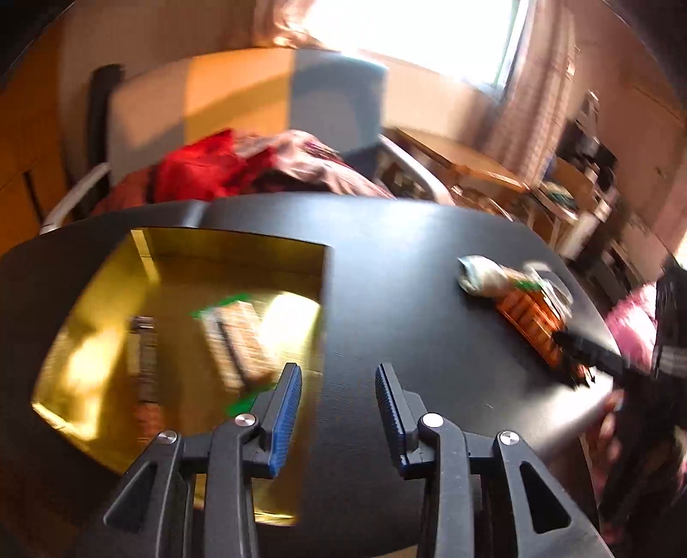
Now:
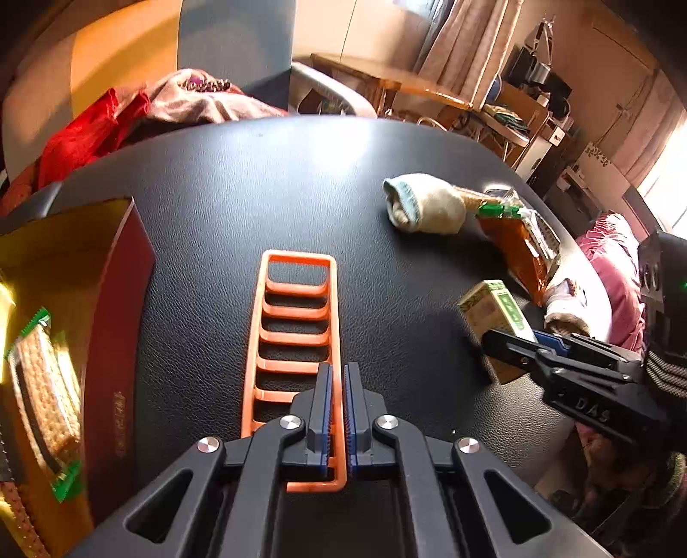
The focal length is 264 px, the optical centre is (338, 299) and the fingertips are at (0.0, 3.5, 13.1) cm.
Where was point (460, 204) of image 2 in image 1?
[504, 279]
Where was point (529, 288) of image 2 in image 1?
[539, 349]
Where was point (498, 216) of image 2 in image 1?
[527, 290]
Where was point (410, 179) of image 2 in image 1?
[474, 259]
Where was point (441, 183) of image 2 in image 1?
[492, 264]
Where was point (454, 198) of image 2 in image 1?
[501, 275]
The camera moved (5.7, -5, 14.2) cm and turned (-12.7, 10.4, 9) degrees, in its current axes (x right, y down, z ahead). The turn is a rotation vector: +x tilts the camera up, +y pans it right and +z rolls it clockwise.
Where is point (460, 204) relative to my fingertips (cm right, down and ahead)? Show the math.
Match in image 1: (504, 279)
Lens distortion: too large to triangulate
Estimated depth ≈ 22.4 cm
Right of the camera ≈ 11.8 cm
Down from the camera ≈ -9.2 cm
Offset = (right, down, depth) - fingertips = (11.8, -9.2, 22.4) - (0.0, 3.5, 13.1) = (11.8, -12.7, 9.3) cm
If I closed now, would that point be between the fingertips? no
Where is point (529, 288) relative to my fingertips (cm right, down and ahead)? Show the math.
Match in image 1: (539, 349)
Lens distortion: too large to triangulate
Estimated depth ≈ 23.5 cm
Right of the camera ≈ 21.0 cm
Down from the camera ≈ -1.2 cm
Offset = (right, down, depth) - fingertips = (21.0, -1.2, 23.5) - (0.0, 3.5, 13.1) = (21.0, -4.7, 10.4) cm
If I closed now, would that point be between the fingertips? no
